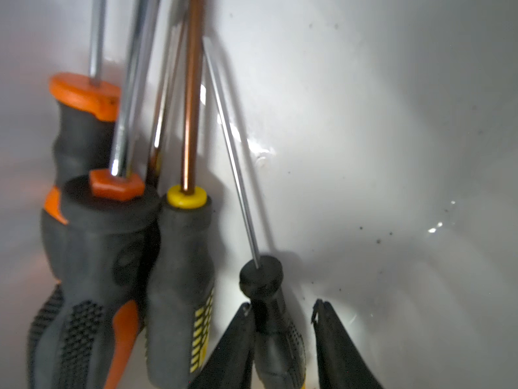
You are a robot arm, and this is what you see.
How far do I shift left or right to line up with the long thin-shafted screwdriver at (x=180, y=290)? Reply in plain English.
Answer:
It's 3.9 cm left.
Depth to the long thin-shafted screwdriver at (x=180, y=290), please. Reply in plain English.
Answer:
Roughly 8.4 cm from the viewpoint.
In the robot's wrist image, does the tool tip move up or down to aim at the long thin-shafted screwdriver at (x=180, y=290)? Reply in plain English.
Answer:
I'd say up.
